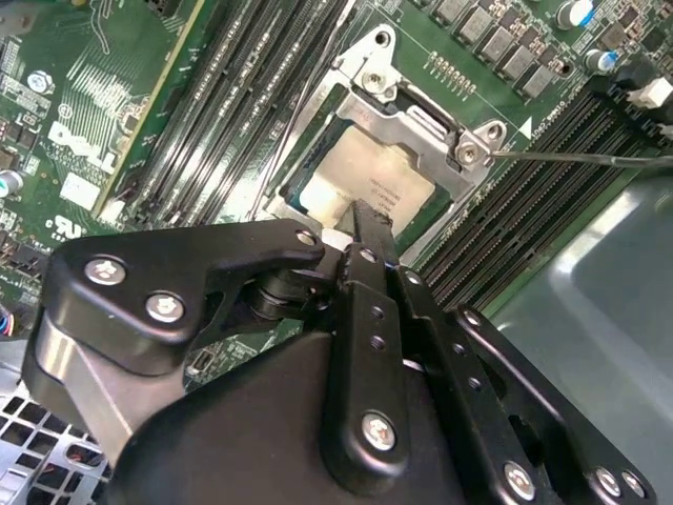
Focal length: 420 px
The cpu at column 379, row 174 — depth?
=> About 163 mm.
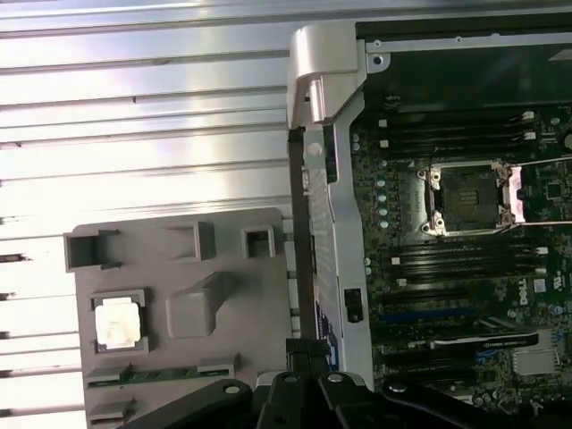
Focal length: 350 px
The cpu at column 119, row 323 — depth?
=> About 346 mm.
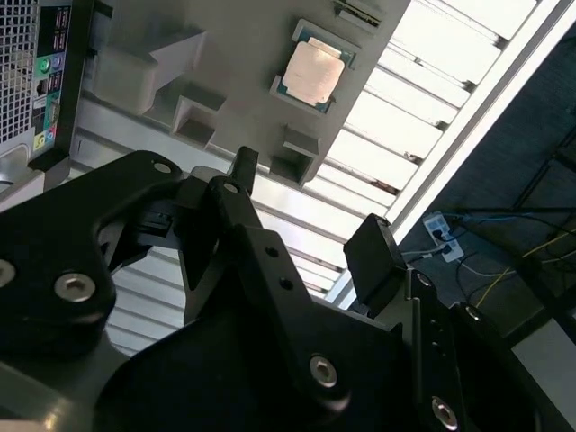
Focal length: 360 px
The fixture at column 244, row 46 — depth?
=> About 301 mm.
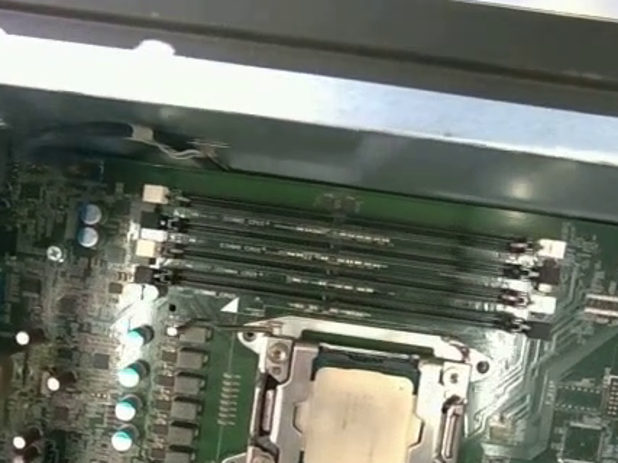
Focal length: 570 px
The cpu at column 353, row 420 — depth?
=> About 223 mm.
